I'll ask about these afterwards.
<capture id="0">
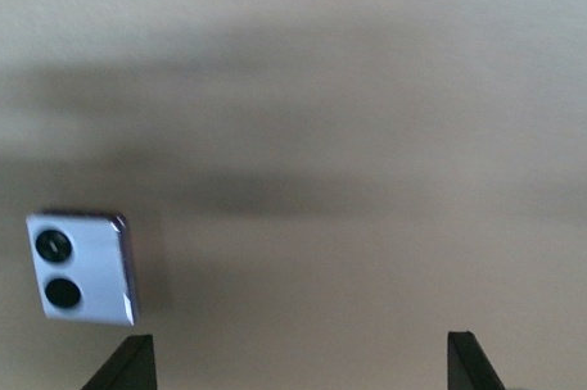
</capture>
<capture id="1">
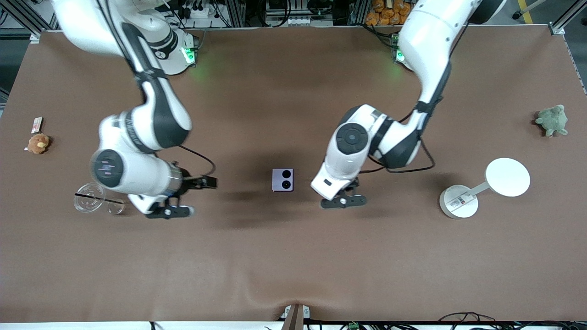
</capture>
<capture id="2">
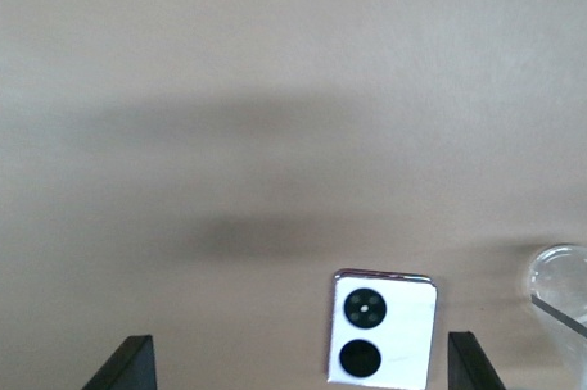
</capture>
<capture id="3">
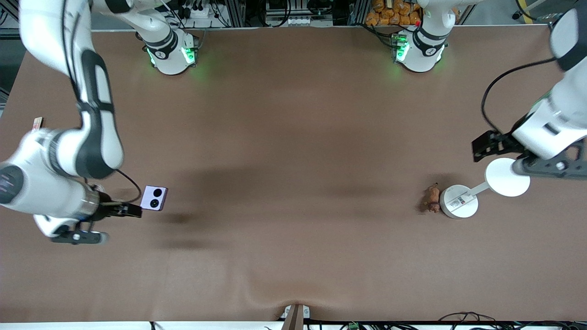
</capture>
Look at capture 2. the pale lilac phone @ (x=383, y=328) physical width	3.0 inches.
